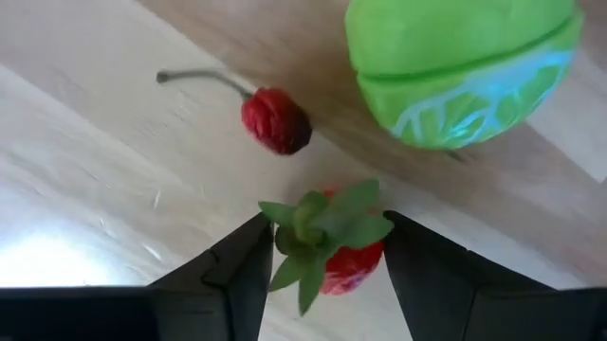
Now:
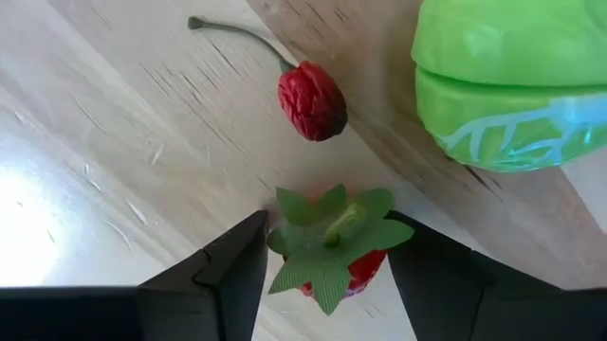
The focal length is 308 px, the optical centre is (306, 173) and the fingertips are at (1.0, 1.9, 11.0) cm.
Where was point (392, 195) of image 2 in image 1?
[372, 189]
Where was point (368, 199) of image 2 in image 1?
[346, 197]
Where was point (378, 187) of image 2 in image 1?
[359, 183]
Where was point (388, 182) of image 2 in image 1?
[366, 177]
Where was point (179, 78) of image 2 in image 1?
[160, 126]
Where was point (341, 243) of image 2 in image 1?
[326, 243]
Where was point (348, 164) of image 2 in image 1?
[326, 168]
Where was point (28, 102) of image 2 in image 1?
[44, 176]
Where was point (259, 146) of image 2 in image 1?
[242, 169]
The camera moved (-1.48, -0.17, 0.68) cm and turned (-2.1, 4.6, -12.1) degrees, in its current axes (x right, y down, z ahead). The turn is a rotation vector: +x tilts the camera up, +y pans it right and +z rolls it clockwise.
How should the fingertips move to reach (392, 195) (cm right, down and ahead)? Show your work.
Same point in image 1: (372, 189)
Lens distortion: small
Without the rotation = (372, 189) rotated by (2.1, -4.6, 12.1) degrees = (343, 188)
Disparity in x = 343 − 392 = -49 px
Pixels from centre = 343 − 306 = 37 px
Depth = (focal length × move right − pixels from centre × move ahead) / disparity = (308 × (-1.48) − 37 × 0.68) / (-49) = (-455.84 − 25.16) / (-49) = -481 / (-49) = 9.8 cm
Right of the camera = (x − centre x) × depth / focal length = (392 − 306) × 9.8 / 308 = 2.7 cm
Down from the camera = (y − centre y) × depth / focal length = (195 − 173) × 9.8 / 308 = 0.7 cm
Offset = (right, down, depth) − fingertips = (2.7, 0.7, 9.8) − (1.0, 1.9, 11.0) = (1.7, -1.2, -1.2) cm
Between the fingers? maybe
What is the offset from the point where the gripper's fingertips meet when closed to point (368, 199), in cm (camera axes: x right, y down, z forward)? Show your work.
Same point in image 1: (346, 197)
Lens distortion: small
Without the rotation = (346, 197) rotated by (2.1, -4.6, 12.1) degrees = (317, 191)
Disparity in x = 317 − 368 = -51 px
Pixels from centre = 317 − 306 = 11 px
Depth = (focal length × move right − pixels from centre × move ahead) / disparity = (308 × (-1.48) − 11 × 0.68) / (-51) = (-455.84 − 7.48) / (-51) = -463.32 / (-51) = 9.1 cm
Right of the camera = (x − centre x) × depth / focal length = (368 − 306) × 9.1 / 308 = 1.8 cm
Down from the camera = (y − centre y) × depth / focal length = (199 − 173) × 9.1 / 308 = 0.8 cm
Offset = (right, down, depth) − fingertips = (1.8, 0.8, 9.1) − (1.0, 1.9, 11.0) = (0.8, -1.1, -1.9) cm
Between the fingers? maybe
